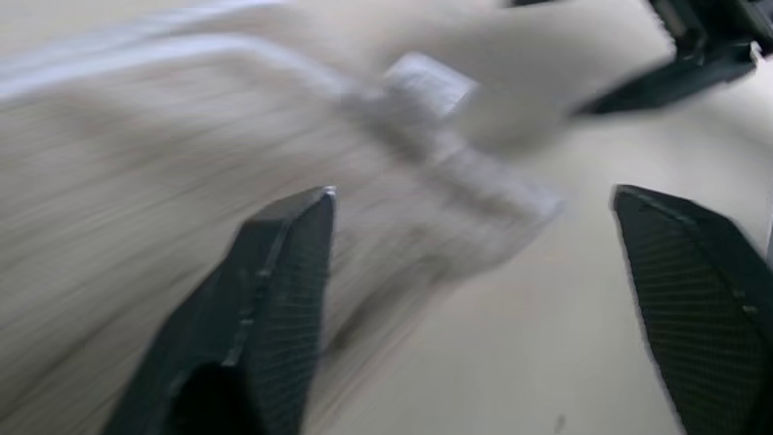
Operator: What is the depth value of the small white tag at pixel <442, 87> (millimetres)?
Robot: Its depth is about 245 mm.
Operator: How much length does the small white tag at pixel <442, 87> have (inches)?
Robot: Approximately 1.4 in.
